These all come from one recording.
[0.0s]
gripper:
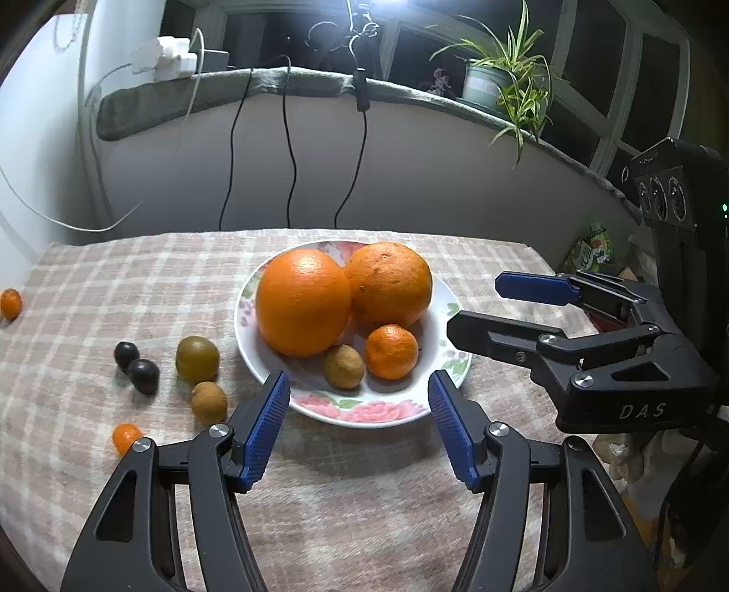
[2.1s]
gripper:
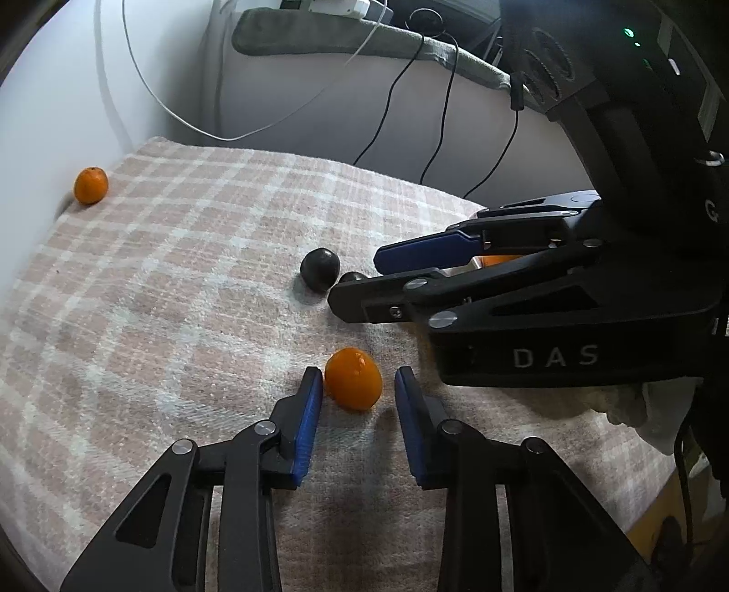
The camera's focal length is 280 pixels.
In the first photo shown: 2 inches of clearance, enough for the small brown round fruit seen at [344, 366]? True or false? true
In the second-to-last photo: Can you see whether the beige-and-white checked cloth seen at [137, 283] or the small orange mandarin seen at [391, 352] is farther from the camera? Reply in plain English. Of the pair the beige-and-white checked cloth seen at [137, 283] and the small orange mandarin seen at [391, 352], the one farther out is the beige-and-white checked cloth.
